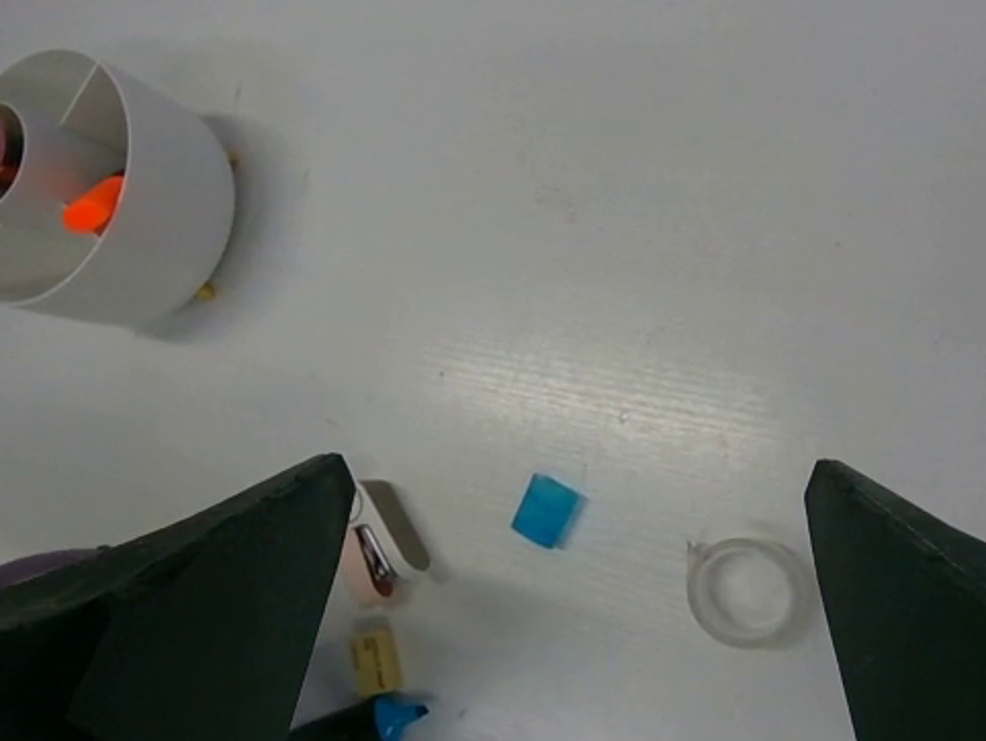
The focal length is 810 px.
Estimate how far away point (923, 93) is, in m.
0.379
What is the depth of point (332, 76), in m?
0.497
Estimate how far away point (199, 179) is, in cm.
45.8
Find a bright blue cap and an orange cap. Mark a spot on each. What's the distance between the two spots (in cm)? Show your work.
Bright blue cap: at (397, 713), depth ≈ 41.5 cm
Orange cap: at (88, 211), depth ≈ 40.5 cm
Difference across the image ≈ 30.2 cm
Depth difference = 41.5 - 40.5 = 1.0 cm
Distance = sqrt(difference across the image^2 + depth difference^2) = sqrt(30.2^2 + 1.0^2) = 30.2 cm
